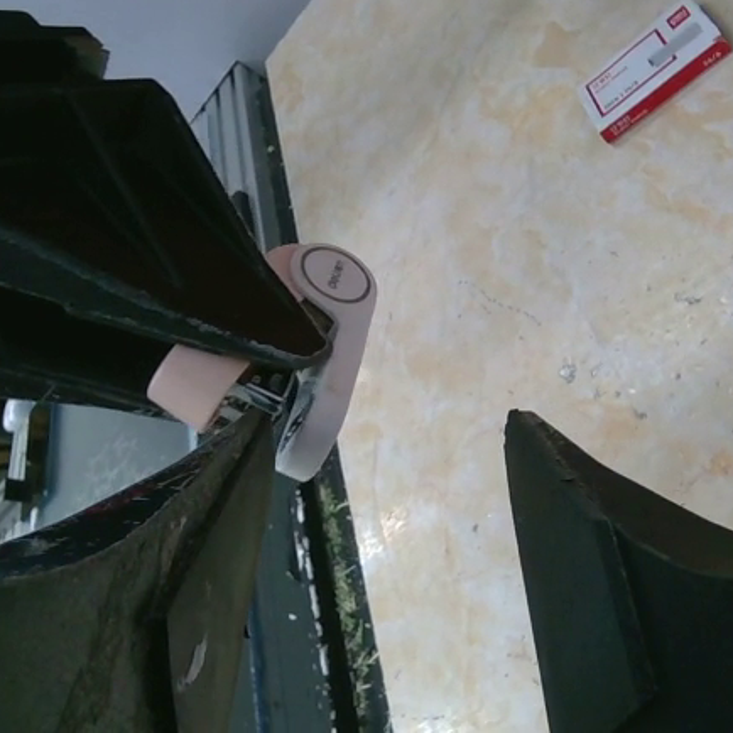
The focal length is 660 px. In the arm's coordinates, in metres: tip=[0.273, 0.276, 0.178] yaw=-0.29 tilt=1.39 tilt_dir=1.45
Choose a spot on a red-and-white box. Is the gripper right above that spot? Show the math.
Red-and-white box: pixel (683, 44)
Going straight down, the gripper lands at: (687, 518)
Error right in the image ≈ 0.045 m
Error up in the image ≈ 0.210 m
Image right, in the arm's axes = (cos(yaw), sin(yaw)) = (cos(-0.29), sin(-0.29)) = (0.958, -0.286)
Image up, in the arm's axes = (-sin(yaw), cos(yaw)) = (0.286, 0.958)
Move = error right × image right + error up × image up = 0.045 × (0.958, -0.286) + 0.210 × (0.286, 0.958) = (0.103, 0.188) m
New position = tip + move = (0.273, 0.276) + (0.103, 0.188) = (0.376, 0.464) m
Length of the move = √(0.103² + 0.188²) = 0.214 m
Lined up (within 0.02 m)? 0.214 ≥ 0.02, so no
